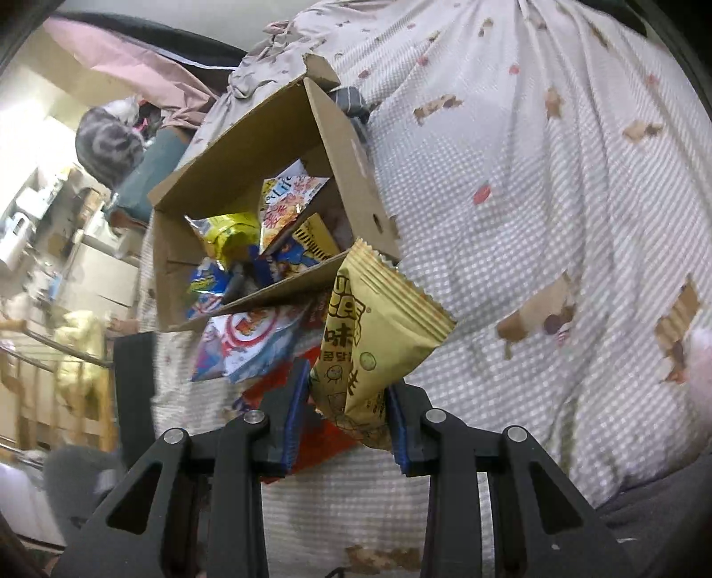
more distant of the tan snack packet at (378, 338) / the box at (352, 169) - the box
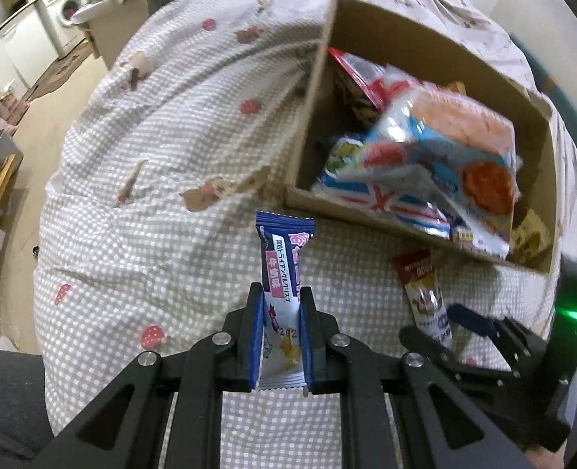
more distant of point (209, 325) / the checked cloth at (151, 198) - the checked cloth at (151, 198)
